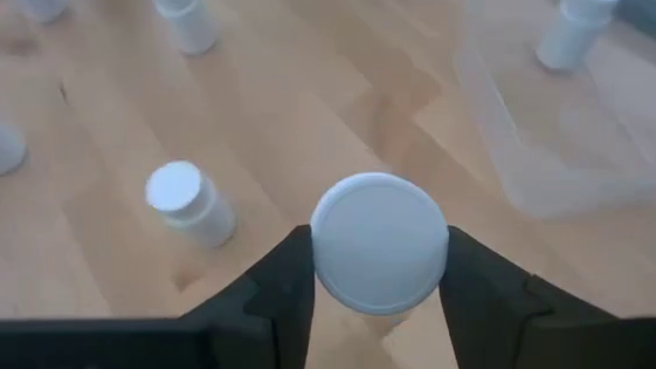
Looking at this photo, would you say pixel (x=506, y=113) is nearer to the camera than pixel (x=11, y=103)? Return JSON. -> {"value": true}
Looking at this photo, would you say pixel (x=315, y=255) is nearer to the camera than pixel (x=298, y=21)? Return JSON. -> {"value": true}
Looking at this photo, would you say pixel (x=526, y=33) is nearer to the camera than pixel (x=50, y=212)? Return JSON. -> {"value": false}
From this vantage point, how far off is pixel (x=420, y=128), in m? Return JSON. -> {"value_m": 0.304}
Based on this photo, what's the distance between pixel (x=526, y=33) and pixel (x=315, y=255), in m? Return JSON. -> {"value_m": 0.347}
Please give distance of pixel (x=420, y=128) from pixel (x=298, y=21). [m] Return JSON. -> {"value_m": 0.193}
